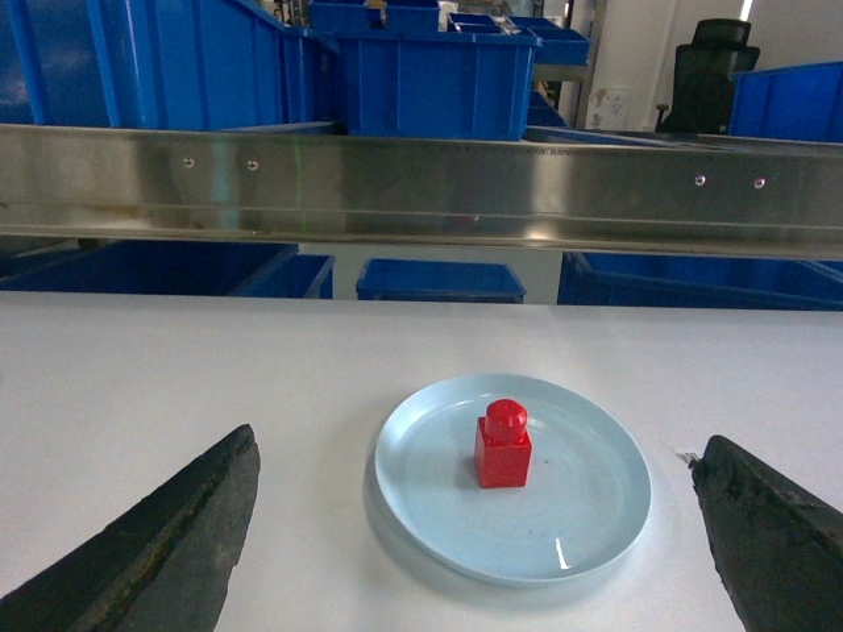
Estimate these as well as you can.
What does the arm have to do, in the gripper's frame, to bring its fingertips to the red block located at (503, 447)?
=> Right 1.3 inches; down 6.4 inches; forward 7.0 inches
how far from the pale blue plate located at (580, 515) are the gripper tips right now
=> 10.5 inches
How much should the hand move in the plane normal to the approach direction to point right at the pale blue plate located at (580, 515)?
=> Right 3.3 inches; down 7.8 inches
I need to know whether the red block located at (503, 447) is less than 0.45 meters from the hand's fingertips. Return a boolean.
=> True
